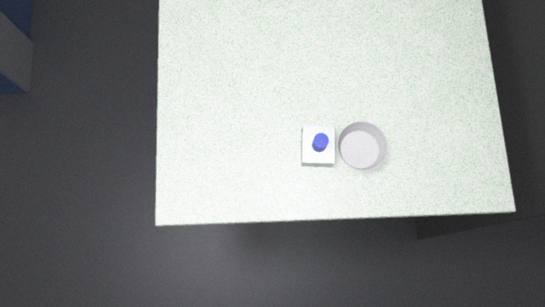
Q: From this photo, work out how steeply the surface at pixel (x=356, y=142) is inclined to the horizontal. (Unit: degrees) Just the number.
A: 0
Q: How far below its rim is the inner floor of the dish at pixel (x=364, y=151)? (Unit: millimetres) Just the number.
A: 36
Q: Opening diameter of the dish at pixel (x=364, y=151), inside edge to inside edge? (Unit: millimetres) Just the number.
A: 116
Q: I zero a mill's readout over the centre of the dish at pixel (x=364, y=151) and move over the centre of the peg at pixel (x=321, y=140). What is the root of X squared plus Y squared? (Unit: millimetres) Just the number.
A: 102
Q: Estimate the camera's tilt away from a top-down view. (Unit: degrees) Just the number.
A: 14
